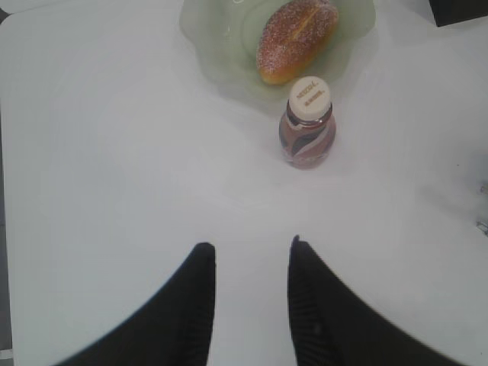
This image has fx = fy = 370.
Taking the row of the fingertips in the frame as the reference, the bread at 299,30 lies above it.
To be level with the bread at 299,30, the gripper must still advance 33.1 centimeters.
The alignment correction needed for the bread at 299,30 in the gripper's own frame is 5.5 centimeters to the right and 6.7 centimeters up.
